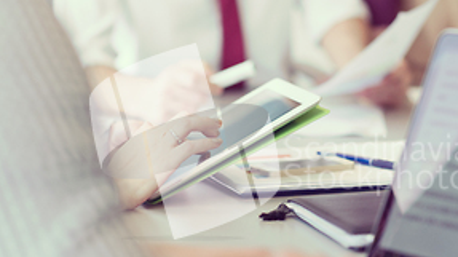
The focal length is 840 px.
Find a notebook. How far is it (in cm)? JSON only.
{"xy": [340, 216], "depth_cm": 94.6}
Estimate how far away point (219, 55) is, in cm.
170.3
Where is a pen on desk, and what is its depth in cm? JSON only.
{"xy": [361, 160], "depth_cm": 114.5}
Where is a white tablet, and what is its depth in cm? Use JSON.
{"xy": [244, 128], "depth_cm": 99.9}
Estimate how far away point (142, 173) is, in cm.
101.5
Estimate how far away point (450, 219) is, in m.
0.812
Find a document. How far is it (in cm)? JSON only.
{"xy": [385, 48], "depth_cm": 128.3}
